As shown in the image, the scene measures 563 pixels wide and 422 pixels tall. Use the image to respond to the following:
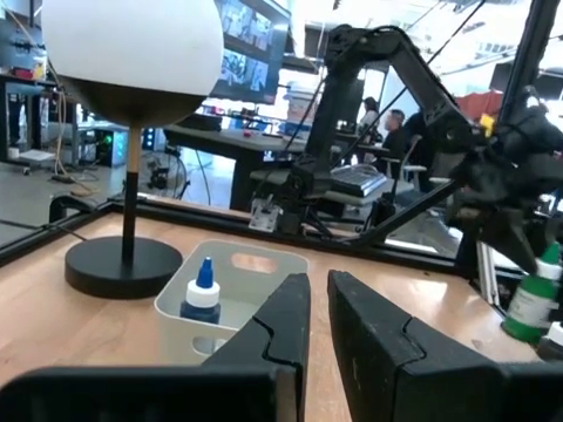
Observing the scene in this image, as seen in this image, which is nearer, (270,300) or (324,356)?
(270,300)

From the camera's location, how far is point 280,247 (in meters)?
0.732

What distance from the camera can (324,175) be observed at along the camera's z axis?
0.741m

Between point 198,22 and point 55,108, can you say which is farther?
point 55,108

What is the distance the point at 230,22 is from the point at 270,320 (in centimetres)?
141.6

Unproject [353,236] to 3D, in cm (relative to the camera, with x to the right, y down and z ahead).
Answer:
(14.9, 5.3, 79.1)

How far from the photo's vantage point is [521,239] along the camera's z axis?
446 mm

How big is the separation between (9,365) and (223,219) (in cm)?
49.4

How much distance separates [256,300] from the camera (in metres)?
0.489

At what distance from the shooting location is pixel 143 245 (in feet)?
1.850

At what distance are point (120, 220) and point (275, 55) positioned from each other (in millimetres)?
1287

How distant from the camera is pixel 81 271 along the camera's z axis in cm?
45.4

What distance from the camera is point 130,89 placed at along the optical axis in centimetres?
39.9

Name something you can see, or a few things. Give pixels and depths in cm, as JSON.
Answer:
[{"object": "green-capped bottle", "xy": [533, 298], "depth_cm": 50.3}]

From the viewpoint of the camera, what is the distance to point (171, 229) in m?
0.729

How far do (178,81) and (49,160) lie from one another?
397.0 centimetres

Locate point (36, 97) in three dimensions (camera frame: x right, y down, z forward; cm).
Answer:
(-245.5, -113.5, 378.5)
